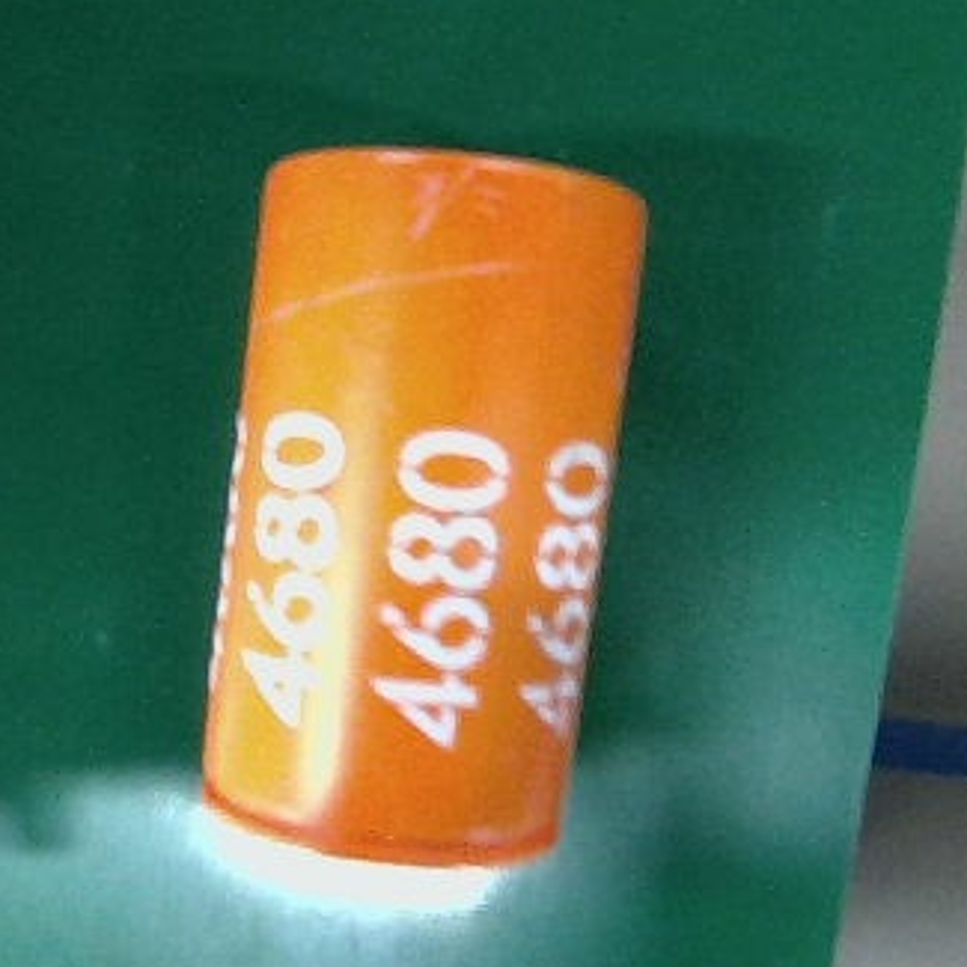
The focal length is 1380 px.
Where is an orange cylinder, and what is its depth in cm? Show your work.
Pixel: (441, 293)
Edge pixels: (381, 856), (461, 153)
Apparent size = √((461 - 381)² + (856 - 153)²) = 708 px
True size ≈ 8.0 cm
Depth = focal length × true size / apparent size = 1380 × 8.0 / 708 = 15.6 cm
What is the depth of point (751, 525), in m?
0.193
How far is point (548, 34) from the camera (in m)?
0.184
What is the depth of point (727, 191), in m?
0.188
